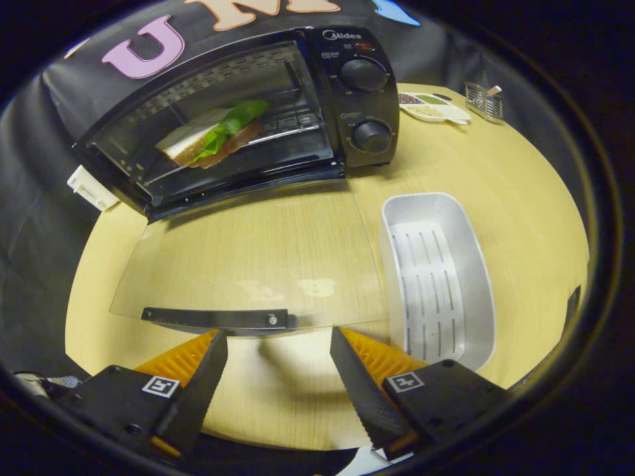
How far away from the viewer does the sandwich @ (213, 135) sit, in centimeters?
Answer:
16.4 cm
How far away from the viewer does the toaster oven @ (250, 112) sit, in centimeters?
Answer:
18.5 cm
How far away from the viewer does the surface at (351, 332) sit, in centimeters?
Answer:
12.9 cm
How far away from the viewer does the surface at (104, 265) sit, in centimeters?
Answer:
23.8 cm
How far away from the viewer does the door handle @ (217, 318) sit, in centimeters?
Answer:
13.6 cm
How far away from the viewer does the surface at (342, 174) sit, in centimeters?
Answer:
21.2 cm
